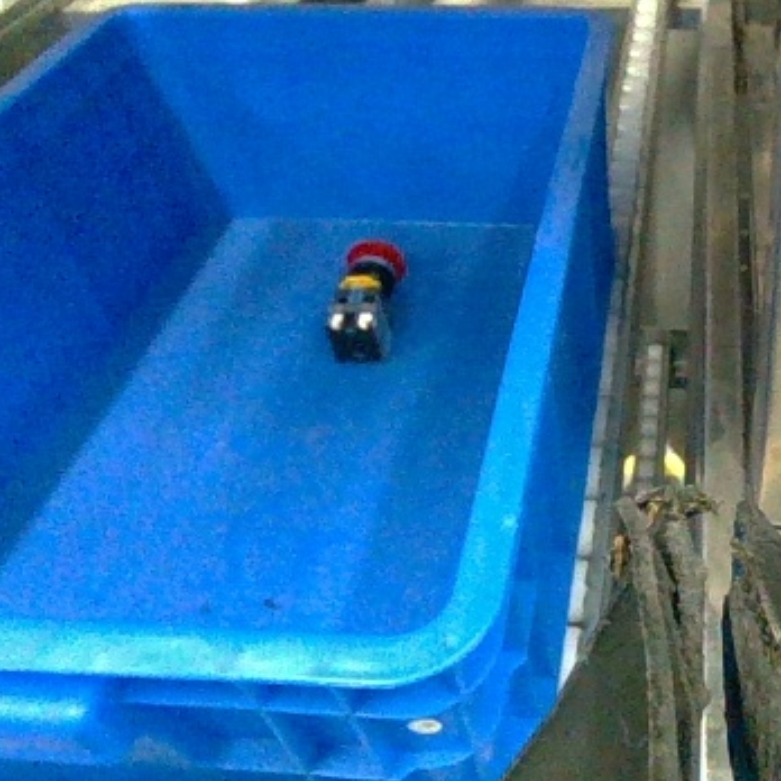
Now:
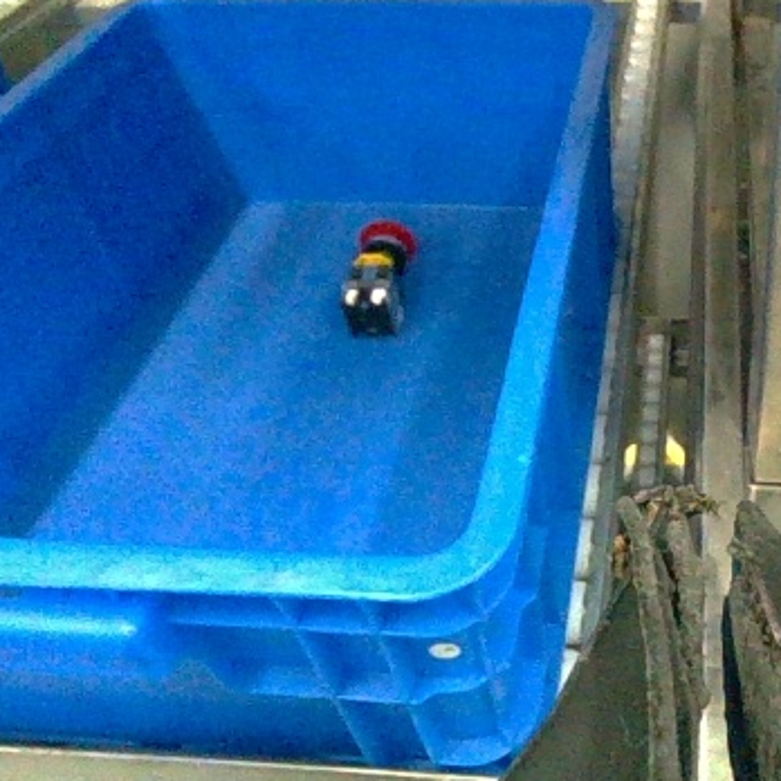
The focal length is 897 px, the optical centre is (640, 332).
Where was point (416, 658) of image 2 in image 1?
[394, 736]
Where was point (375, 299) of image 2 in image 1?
[362, 324]
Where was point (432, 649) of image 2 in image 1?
[411, 726]
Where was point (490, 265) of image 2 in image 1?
[482, 285]
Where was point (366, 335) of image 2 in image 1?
[352, 360]
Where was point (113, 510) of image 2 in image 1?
[84, 548]
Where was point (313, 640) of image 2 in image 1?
[281, 720]
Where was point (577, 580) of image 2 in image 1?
[571, 625]
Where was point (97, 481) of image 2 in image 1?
[68, 516]
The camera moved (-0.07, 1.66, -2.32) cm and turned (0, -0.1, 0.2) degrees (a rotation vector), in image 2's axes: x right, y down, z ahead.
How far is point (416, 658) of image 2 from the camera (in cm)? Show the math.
Same point in image 1: (394, 736)
Lens distortion: small
Without the rotation = (394, 736) rotated by (0, 0.1, -0.2) degrees = (397, 737)
Disparity in y = 737 - 658 = 79 px
Pixels from centre = 737 - 332 = 405 px
Depth = (focal length * move down - pixels from centre * move ahead) / disparity = (897 * 1.66 - 405 * (-2.32)) / 79 = (1489.02 - (-939.6)) / 79 = 2428.62 / 79 = 30.7 cm
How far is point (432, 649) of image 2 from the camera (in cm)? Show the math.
Same point in image 1: (411, 726)
Lens distortion: small
Without the rotation = (411, 726) rotated by (0, 0.1, -0.2) degrees = (414, 727)
Disparity in y = 727 - 649 = 78 px
Pixels from centre = 727 - 332 = 395 px
Depth = (focal length * move down - pixels from centre * move ahead) / disparity = (897 * 1.66 - 395 * (-2.32)) / 78 = (1489.02 - (-916.4)) / 78 = 2405.42 / 78 = 30.8 cm
